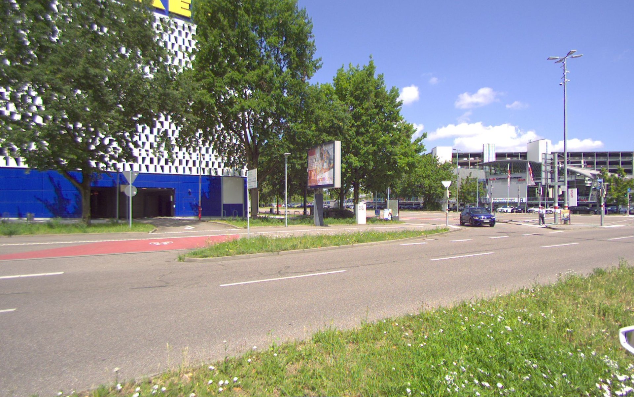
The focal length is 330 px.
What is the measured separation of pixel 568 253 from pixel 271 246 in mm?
9097

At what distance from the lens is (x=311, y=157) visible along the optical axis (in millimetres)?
22816

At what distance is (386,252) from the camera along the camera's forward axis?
10.2 metres

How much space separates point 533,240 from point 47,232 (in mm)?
21666

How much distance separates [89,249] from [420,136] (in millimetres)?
31779

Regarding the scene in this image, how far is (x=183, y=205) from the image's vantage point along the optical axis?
36029 millimetres

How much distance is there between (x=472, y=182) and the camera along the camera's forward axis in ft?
219

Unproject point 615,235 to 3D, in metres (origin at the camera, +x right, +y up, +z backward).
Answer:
(14.04, -1.58, -15.44)

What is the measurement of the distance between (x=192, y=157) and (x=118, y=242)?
98.9ft

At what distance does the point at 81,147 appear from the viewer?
19.2 metres

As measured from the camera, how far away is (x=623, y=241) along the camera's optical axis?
13.1m

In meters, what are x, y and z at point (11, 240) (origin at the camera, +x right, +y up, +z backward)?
(-12.40, -1.51, -13.10)

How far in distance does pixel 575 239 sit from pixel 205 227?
59.6 ft

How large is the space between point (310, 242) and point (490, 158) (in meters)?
80.5

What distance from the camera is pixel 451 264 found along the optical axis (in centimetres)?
793

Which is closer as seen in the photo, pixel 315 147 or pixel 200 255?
pixel 200 255

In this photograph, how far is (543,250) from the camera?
10.4 metres

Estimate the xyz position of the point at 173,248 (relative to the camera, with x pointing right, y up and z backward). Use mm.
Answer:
(-5460, -1697, -12161)

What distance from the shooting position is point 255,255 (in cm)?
1004

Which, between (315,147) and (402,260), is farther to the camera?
(315,147)

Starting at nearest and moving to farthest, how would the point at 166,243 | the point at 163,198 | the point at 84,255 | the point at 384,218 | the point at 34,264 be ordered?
1. the point at 34,264
2. the point at 84,255
3. the point at 166,243
4. the point at 384,218
5. the point at 163,198

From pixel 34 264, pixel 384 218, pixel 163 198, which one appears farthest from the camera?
pixel 163 198
